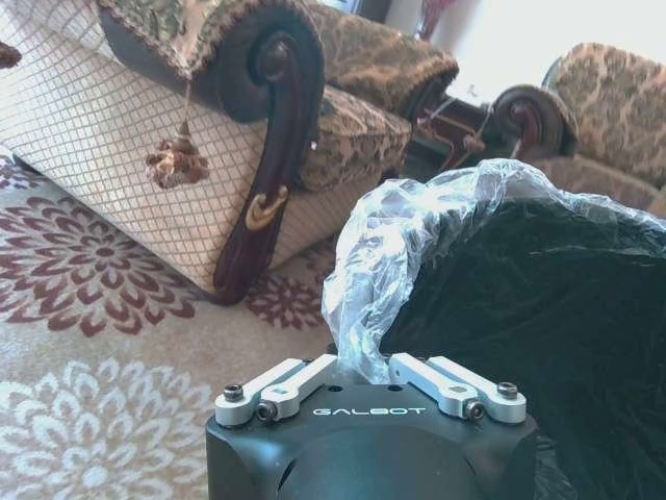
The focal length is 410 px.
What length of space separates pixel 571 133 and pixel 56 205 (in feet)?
6.142

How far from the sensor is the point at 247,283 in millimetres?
976

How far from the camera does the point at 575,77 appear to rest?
6.773 feet

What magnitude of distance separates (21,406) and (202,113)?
58.8 cm

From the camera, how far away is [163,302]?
92.2 centimetres

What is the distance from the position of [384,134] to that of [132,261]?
724 mm

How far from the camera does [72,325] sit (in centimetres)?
79.2

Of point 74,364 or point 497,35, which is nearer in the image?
point 74,364

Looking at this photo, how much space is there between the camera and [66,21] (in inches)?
27.29

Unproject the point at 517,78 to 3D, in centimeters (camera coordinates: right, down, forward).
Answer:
(109.7, -105.7, 242.6)

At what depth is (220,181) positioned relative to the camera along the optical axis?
2.706ft

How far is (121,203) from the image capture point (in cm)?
94.5

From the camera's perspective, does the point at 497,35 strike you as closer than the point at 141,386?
No

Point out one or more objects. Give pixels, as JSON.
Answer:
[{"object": "black trash bin", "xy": [520, 314]}]

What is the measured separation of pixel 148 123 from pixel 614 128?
216.4 cm

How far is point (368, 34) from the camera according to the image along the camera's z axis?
1.404 metres

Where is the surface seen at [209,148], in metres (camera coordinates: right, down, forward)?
(-0.245, -0.213, 0.810)
